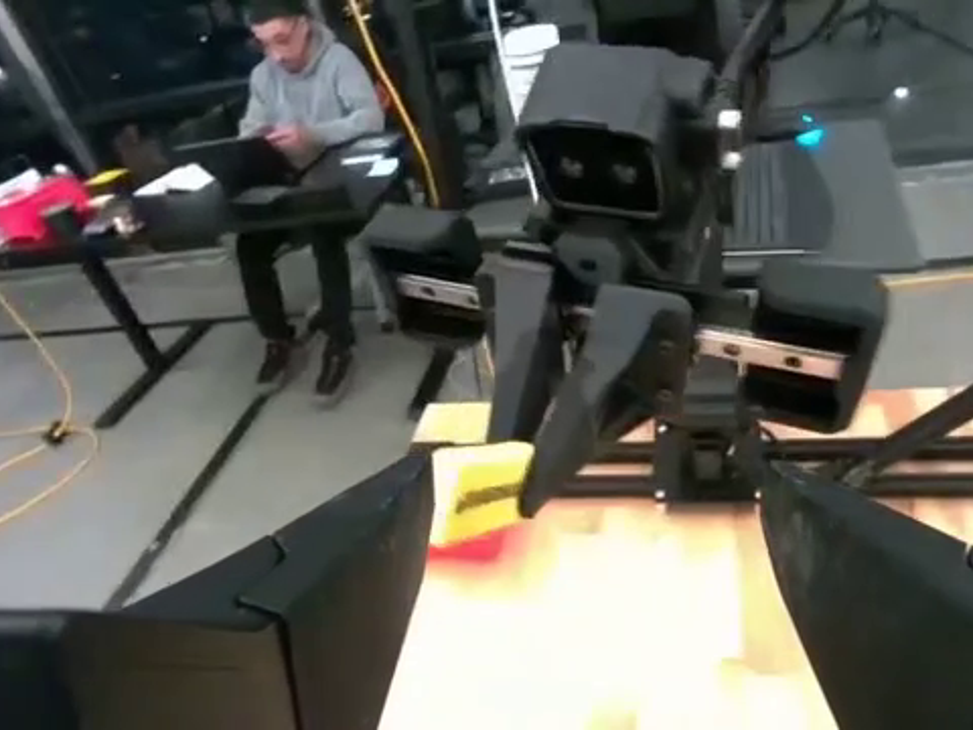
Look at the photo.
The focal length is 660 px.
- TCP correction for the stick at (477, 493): Left by 1.0 in and down by 1.5 in
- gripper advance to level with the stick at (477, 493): 2.5 in
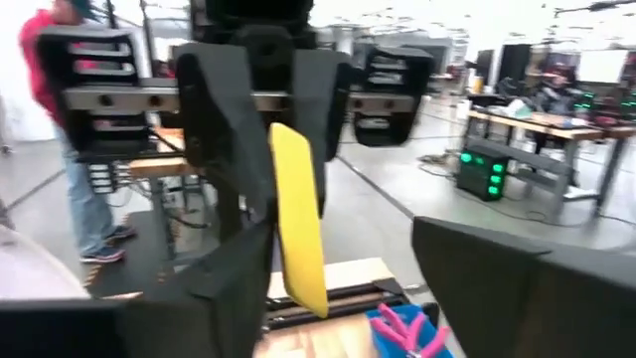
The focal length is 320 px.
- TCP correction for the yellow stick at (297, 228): Left by 0.6 in and up by 0.2 in
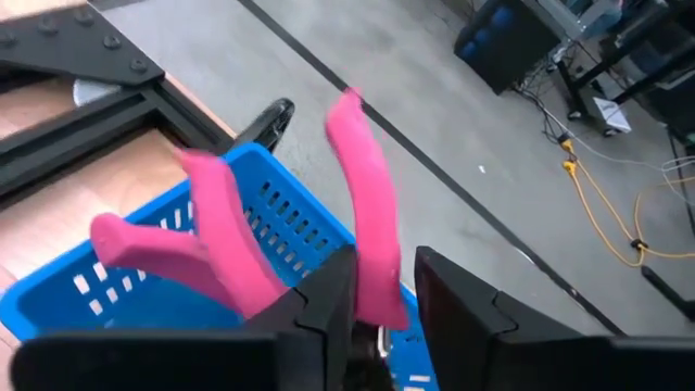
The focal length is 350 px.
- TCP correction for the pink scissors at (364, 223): Left by 0.2 in and up by 0.6 in
